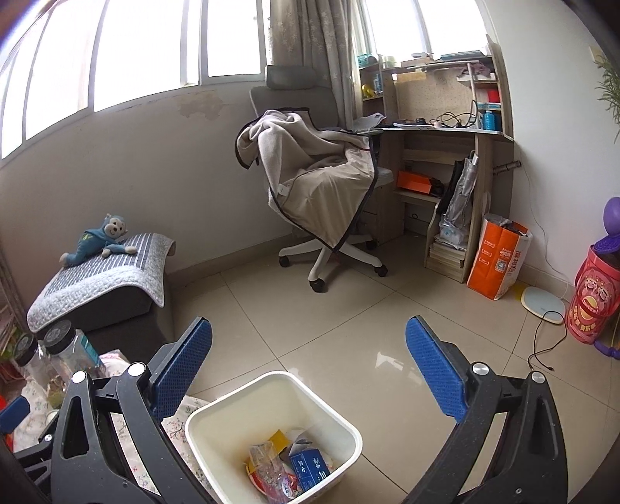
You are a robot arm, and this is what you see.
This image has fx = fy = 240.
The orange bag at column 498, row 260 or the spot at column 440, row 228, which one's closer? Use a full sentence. Measured from the camera, the closer of the spot at column 440, row 228 and the orange bag at column 498, row 260 is the orange bag at column 498, row 260.
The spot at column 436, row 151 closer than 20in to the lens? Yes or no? no
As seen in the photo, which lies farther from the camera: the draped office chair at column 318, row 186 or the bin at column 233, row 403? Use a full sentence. Looking at the draped office chair at column 318, row 186 and the bin at column 233, row 403, the one further back is the draped office chair.
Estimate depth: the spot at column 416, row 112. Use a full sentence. Along the camera's viewing axis, the spot at column 416, row 112 is 48.7in out.
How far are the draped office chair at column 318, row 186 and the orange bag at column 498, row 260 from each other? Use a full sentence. The distance separating the draped office chair at column 318, row 186 and the orange bag at column 498, row 260 is roughly 31.1in.
